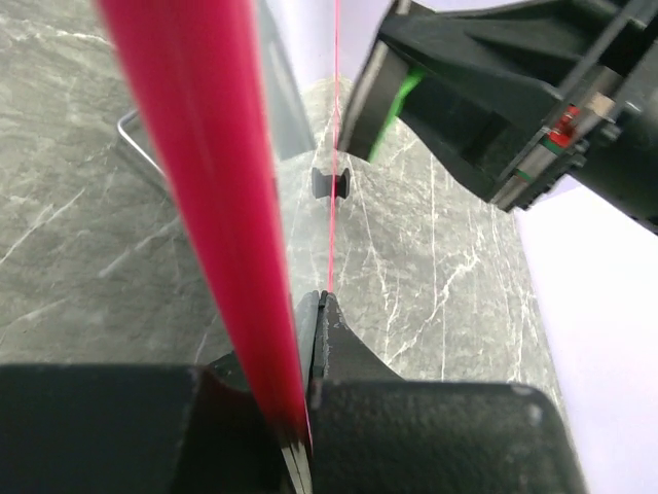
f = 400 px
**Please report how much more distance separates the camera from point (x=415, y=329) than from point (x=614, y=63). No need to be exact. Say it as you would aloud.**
thirty-one centimetres

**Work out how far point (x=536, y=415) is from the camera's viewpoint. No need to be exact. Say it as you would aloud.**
four centimetres

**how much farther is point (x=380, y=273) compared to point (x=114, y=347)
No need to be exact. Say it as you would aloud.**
twenty-two centimetres

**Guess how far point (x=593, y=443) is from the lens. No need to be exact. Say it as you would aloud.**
seventy-three centimetres

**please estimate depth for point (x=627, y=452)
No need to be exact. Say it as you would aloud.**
sixty-nine centimetres

